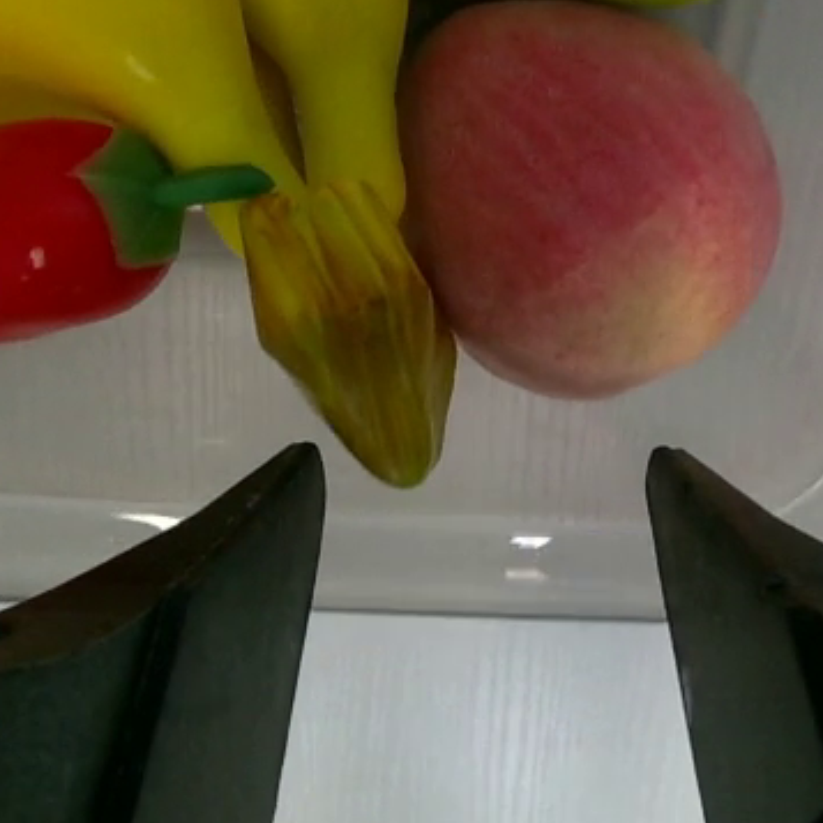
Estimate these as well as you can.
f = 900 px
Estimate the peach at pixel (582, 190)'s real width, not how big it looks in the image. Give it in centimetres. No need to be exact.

Roughly 7 centimetres.

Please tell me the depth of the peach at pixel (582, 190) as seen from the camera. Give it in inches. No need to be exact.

Roughly 6 inches.

